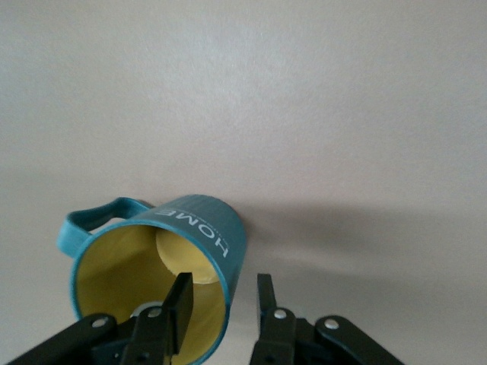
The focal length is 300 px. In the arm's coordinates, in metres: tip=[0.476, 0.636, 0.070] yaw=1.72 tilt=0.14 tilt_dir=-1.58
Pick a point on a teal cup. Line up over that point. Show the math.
Teal cup: at (205, 236)
Where the gripper would land: (225, 290)
Error right in the picture ≈ -0.009 m
Error up in the picture ≈ 0.033 m
Picture right, in the arm's axes = (cos(yaw), sin(yaw)) = (cos(1.72), sin(1.72)) = (-0.149, 0.989)
Picture up, in the arm's axes = (-sin(yaw), cos(yaw)) = (-0.989, -0.149)
Move = error right × picture right + error up × picture up = -0.009 × (-0.149, 0.989) + 0.033 × (-0.989, -0.149) = (-0.031, -0.014) m
Target = tip + move = (0.476, 0.636) + (-0.031, -0.014) = (0.445, 0.622) m
Distance to move = √((-0.031)² + (-0.014)²) = 0.034 m
Lined up already (within 0.02 m)? 0.034 ≥ 0.02, so no
